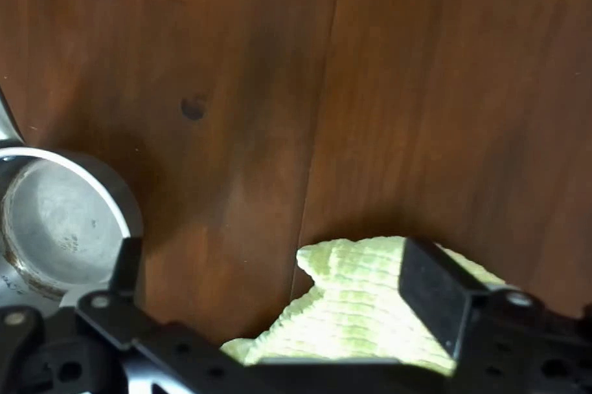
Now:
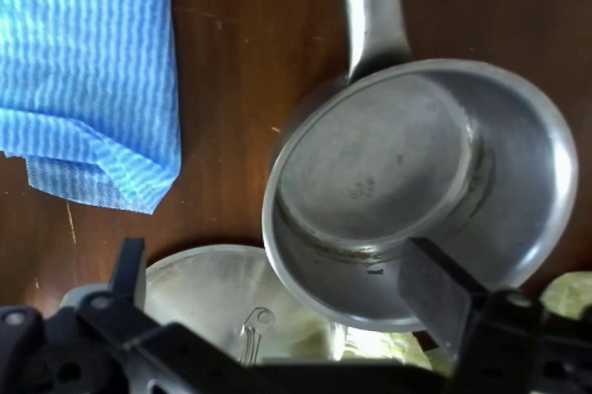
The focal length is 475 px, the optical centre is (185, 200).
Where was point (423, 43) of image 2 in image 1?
[103, 141]
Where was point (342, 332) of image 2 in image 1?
hidden
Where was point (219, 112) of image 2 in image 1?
out of view
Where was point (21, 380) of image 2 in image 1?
on the gripper
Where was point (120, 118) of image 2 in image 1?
out of view
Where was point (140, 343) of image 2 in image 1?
on the gripper
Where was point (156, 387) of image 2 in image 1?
on the gripper
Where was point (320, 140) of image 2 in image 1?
[36, 201]
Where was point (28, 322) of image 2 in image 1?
on the gripper
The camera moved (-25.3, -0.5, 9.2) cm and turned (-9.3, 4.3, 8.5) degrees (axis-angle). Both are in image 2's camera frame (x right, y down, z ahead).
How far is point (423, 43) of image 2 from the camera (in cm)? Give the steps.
Match in image 1: (103, 141)
Lens distortion: small
With the camera's turn undone = (103, 141) rotated by (9.3, -4.3, -8.5) degrees = (48, 75)
Shift in x = 48 - 423 = -375 px
Pixels from centre = 48 - 185 = -137 px
Depth = (focal length × move right - pixels from centre × move ahead) / shift = (475 × (-25.3) - (-137) × 9.2) / (-375) = (-12017.5 - (-1260.4)) / (-375) = -10757.1 / (-375) = 28.7 cm
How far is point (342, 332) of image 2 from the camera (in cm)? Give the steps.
Match in image 1: hidden, so can't triangulate
Depth by eye ≈ 36.5 cm
